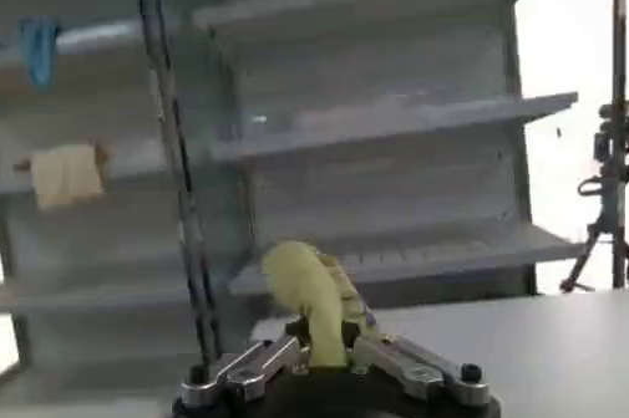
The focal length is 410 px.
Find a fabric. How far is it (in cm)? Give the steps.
Location: (65, 173)
Opposite edges: (32, 182), (97, 168)
Size in the image = √((97 − 32)² + (182 − 168)²) = 66 px
Real size ≈ 18.5 cm
Distance from the camera = focal length × real size ÷ size in the image = 410 × 18.5 ÷ 66 = 114.9 cm
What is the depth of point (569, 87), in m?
1.328
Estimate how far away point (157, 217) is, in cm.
147.7
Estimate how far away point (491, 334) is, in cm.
51.4
